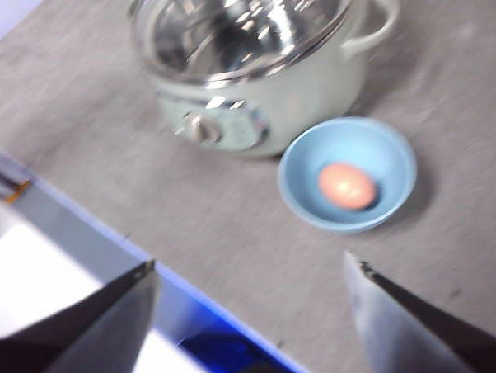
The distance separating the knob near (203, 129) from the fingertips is 26.0 centimeters.
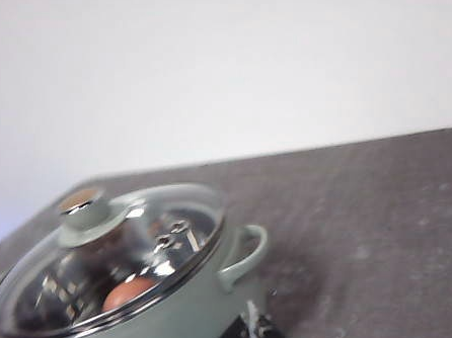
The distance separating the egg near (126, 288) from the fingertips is 35.9 centimeters.
